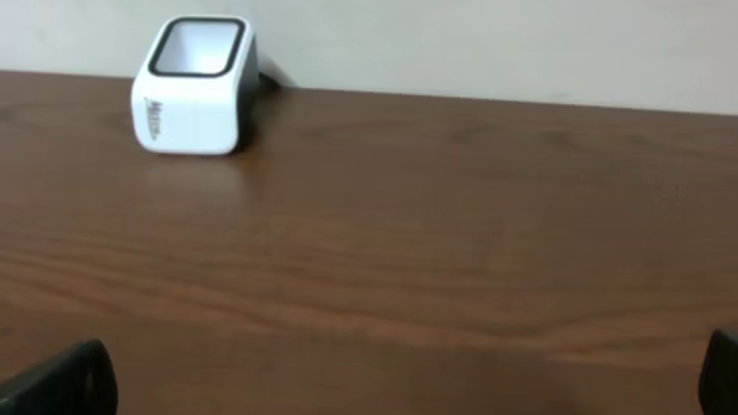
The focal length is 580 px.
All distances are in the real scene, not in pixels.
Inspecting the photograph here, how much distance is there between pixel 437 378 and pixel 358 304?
2.72 inches

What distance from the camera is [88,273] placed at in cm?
37.3

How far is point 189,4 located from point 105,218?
0.259 m

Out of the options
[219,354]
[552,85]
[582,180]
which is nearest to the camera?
[219,354]

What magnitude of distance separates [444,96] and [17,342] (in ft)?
1.376

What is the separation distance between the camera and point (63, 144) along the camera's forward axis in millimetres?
512

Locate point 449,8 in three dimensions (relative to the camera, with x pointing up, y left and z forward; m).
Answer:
(0.187, -0.076, 0.536)

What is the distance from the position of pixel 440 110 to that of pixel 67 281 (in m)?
0.354

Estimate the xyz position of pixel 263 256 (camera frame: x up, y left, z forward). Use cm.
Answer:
(-3.1, 6.9, 38.8)

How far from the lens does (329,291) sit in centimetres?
36.0

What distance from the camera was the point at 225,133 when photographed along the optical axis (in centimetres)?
47.3

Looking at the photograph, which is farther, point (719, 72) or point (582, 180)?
point (719, 72)

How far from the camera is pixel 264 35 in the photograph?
0.581 meters

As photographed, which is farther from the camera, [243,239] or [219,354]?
[243,239]

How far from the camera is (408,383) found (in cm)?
30.3

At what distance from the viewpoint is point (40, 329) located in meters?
0.335

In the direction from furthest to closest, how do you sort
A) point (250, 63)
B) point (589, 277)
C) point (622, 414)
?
point (250, 63), point (589, 277), point (622, 414)

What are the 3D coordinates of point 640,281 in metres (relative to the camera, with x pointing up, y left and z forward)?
(-0.047, -0.173, 0.365)

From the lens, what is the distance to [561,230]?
41.0cm

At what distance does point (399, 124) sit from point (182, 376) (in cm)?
31.2

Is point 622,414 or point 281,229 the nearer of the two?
point 622,414

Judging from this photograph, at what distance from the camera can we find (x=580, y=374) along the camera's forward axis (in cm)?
30.6

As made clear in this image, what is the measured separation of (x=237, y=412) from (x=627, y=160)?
37.5 centimetres
